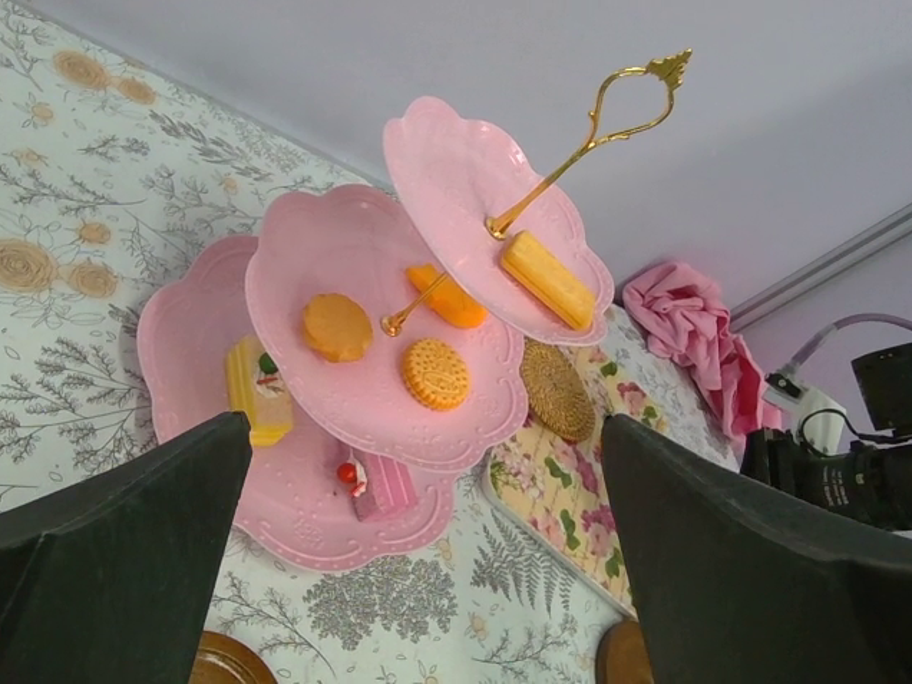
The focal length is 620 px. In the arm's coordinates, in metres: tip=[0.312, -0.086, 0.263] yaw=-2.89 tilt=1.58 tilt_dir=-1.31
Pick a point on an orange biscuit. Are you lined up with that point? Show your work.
Orange biscuit: pixel (433, 367)
Going straight down, the gripper lands at: (127, 652)
Offset right in the image ≈ 0.100 m
Offset up in the image ≈ 0.154 m
Image right, in the arm's axes = (cos(yaw), sin(yaw)) = (cos(-2.89), sin(-2.89)) = (-0.969, -0.249)
Image up, in the arm's axes = (-sin(yaw), cos(yaw)) = (0.249, -0.969)
Move = offset right × image right + offset up × image up = 0.100 × (-0.969, -0.249) + 0.154 × (0.249, -0.969) = (-0.059, -0.174) m
Target = tip + move = (0.312, -0.086) + (-0.059, -0.174) = (0.253, -0.260) m
Length of the move = √((-0.059)² + (-0.174)²) = 0.184 m
Lined up (within 0.02 m)? 0.184 ≥ 0.02, so no
